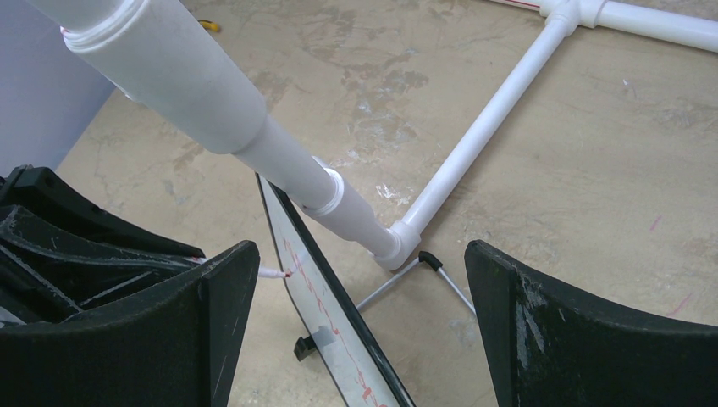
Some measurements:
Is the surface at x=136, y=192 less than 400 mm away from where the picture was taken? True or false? false
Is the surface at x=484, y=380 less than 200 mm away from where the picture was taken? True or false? false
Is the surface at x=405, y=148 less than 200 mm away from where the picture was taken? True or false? false
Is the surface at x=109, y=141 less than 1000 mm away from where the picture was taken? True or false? true
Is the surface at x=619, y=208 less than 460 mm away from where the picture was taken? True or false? true
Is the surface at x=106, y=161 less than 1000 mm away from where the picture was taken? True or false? true
